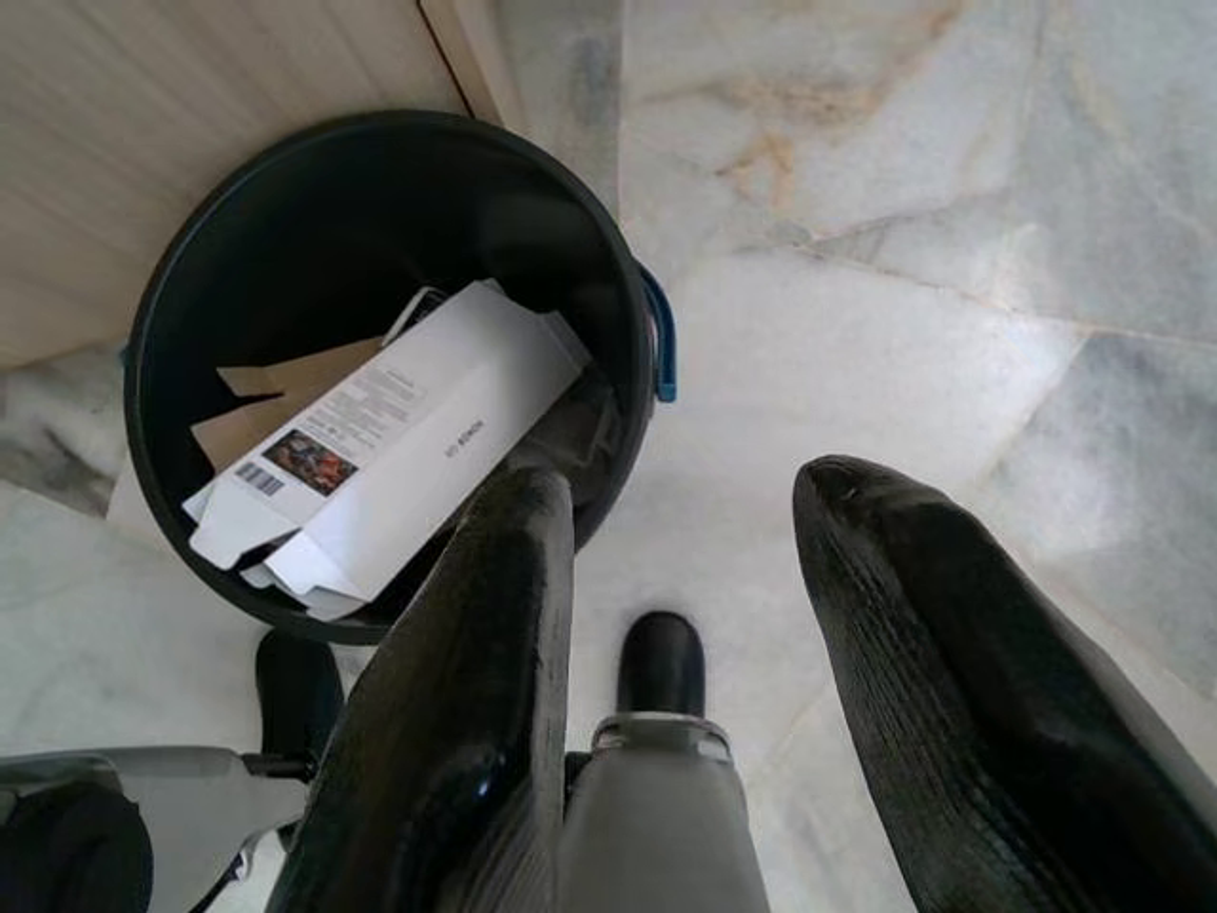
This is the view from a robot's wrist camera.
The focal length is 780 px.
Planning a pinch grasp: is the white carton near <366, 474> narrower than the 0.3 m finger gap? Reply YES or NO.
YES

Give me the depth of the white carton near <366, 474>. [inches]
Depth: 18.5 in.

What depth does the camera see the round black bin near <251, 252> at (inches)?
Somewhere near 18.8 in.

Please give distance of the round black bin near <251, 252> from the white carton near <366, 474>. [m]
About 0.155 m.

